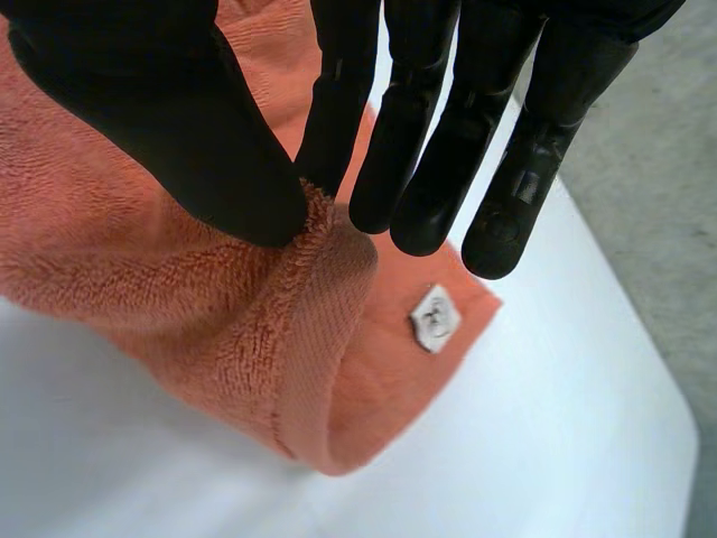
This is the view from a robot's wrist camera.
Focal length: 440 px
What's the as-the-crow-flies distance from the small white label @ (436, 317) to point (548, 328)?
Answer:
Estimated: 6.5 inches.
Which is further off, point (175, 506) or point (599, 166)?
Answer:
My answer is point (599, 166).
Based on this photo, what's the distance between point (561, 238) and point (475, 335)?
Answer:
About 10.4 inches.
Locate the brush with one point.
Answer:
I don't see a brush.
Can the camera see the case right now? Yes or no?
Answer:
no
